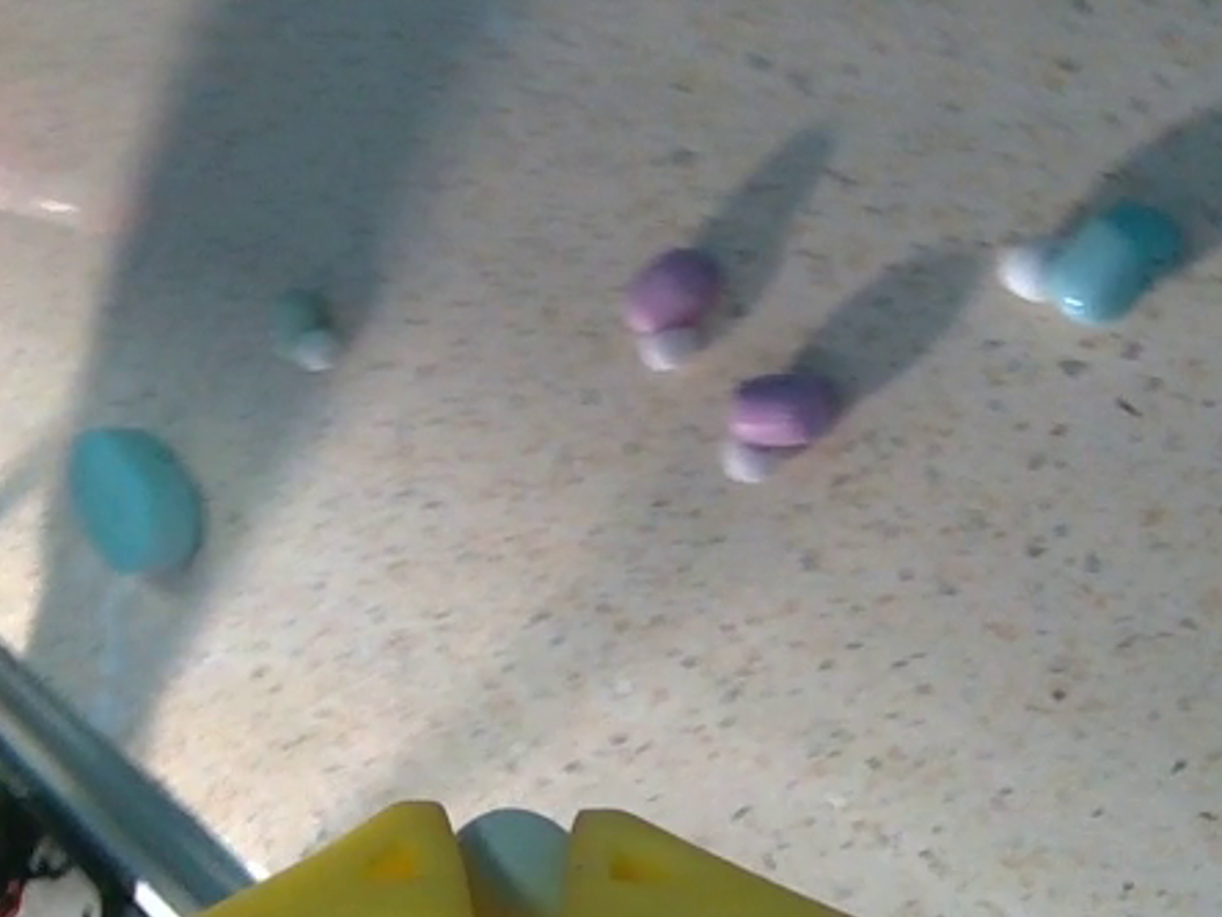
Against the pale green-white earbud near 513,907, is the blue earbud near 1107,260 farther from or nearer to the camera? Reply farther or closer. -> Farther
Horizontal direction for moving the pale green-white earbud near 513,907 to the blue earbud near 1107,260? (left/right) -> Right
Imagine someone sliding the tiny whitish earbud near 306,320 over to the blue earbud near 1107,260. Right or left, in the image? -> Right
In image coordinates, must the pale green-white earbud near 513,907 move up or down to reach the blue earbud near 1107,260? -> Up
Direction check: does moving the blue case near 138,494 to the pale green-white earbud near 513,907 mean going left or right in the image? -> Right
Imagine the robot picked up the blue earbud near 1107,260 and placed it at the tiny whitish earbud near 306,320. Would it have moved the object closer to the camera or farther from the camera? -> Farther
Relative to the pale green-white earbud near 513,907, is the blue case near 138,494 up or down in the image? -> Up
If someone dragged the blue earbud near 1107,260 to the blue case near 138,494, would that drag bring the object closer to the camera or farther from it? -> Farther
